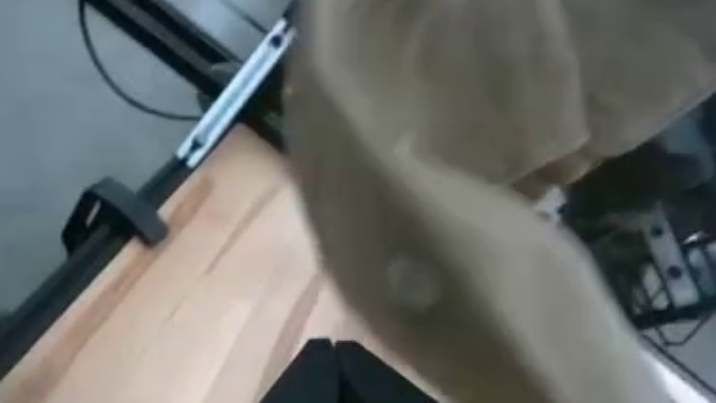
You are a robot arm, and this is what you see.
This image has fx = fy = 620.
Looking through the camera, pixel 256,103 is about 0.60 meters away.
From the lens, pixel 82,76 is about 1.87 meters away.
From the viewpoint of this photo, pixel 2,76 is 1.64 meters away.
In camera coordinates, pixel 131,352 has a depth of 0.35 meters.
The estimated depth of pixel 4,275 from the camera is 1.25 meters.
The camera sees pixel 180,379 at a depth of 0.36 meters.
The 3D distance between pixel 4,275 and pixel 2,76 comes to 0.69 meters.
